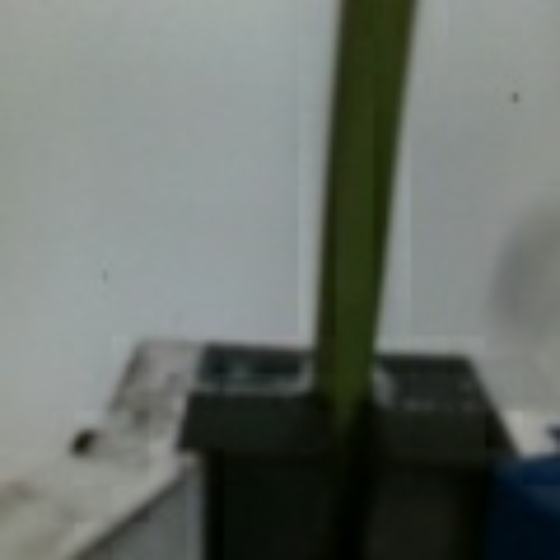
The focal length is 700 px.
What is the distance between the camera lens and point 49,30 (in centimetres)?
29.2

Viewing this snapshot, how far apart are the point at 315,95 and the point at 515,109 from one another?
0.10 m

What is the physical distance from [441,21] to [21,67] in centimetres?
18.0

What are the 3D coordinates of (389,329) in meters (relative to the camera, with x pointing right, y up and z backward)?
(0.047, -0.014, -0.379)

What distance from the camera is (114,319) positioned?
1.146 ft

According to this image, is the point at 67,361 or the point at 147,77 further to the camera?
the point at 67,361

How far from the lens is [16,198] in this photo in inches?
12.51

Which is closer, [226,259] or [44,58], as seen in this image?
[44,58]

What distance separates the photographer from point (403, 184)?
0.35m

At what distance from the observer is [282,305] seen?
14.27 inches

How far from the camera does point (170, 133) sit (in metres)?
0.32

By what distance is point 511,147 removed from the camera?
1.140 ft

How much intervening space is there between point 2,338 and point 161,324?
2.94 inches

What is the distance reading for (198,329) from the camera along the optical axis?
1.180 feet

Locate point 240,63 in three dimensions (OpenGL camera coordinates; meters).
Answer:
(-0.027, 0.104, -0.309)

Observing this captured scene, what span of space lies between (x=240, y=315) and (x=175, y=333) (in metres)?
0.03

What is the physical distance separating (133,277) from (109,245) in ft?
0.06

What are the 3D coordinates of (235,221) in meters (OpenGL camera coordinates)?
(-0.032, 0.039, -0.339)

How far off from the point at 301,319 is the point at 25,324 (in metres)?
0.14

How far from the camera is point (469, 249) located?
1.207 feet
